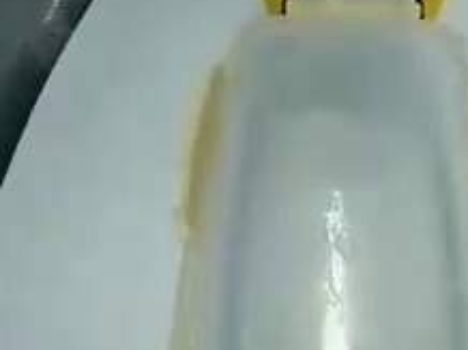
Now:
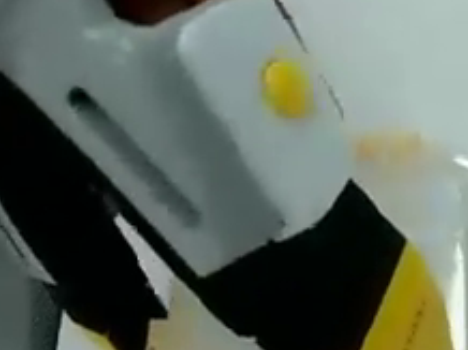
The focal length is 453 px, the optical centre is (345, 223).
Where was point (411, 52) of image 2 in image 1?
[356, 2]
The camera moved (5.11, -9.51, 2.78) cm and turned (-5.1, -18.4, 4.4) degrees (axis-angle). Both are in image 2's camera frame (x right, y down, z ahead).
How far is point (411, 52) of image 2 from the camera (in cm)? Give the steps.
In image 1: (356, 2)
Lens distortion: too large to triangulate
Depth ≈ 24.9 cm
